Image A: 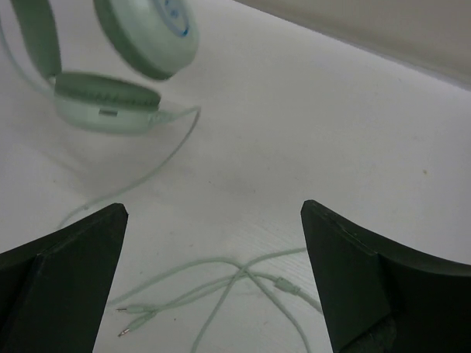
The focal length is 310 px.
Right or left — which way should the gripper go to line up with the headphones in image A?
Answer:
left
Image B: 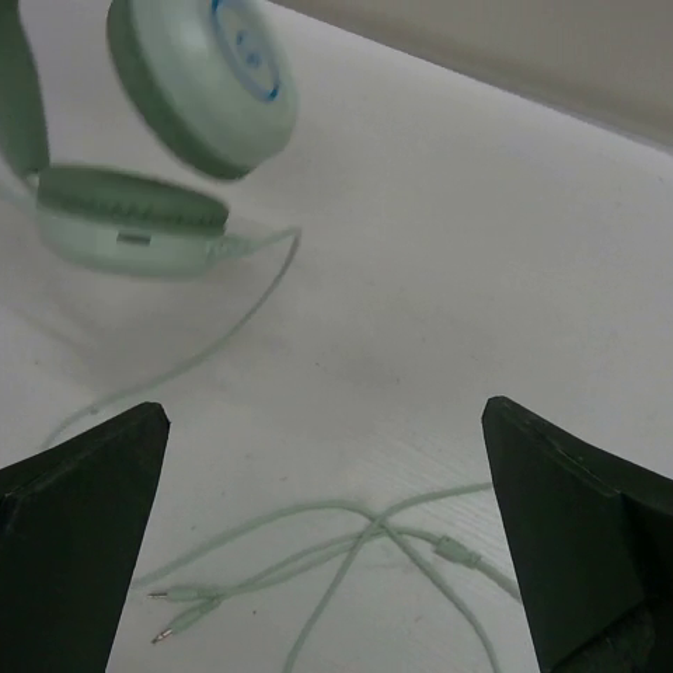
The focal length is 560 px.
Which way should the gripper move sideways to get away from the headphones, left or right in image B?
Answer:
right
